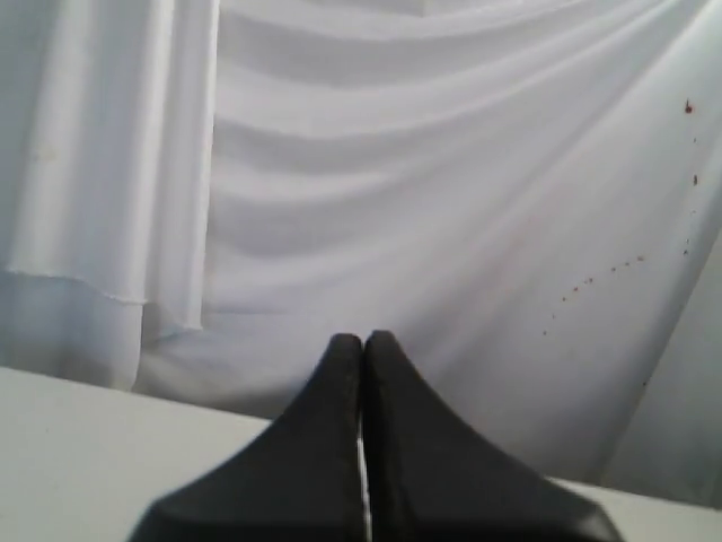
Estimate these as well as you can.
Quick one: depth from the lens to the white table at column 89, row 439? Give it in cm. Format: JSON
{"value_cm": 60}
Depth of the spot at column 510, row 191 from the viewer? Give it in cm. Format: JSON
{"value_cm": 85}
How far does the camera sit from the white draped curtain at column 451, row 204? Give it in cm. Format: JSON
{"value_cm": 86}
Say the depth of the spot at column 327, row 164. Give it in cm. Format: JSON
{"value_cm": 84}
